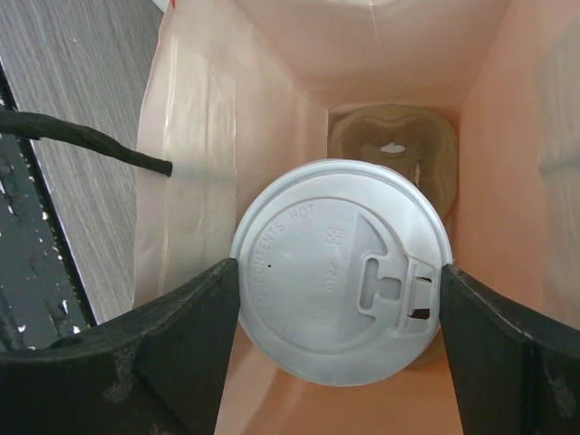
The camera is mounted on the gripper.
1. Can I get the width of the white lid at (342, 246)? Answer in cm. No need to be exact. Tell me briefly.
The width across the white lid at (342, 246) works out to 8 cm.
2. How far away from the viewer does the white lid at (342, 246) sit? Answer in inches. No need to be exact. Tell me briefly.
Along the camera's viewing axis, the white lid at (342, 246) is 6 in out.
